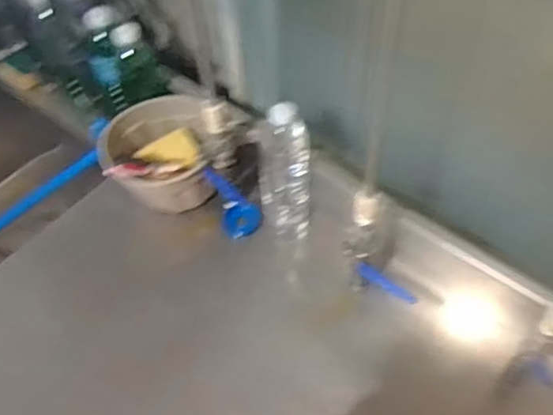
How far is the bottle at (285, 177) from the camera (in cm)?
84.7
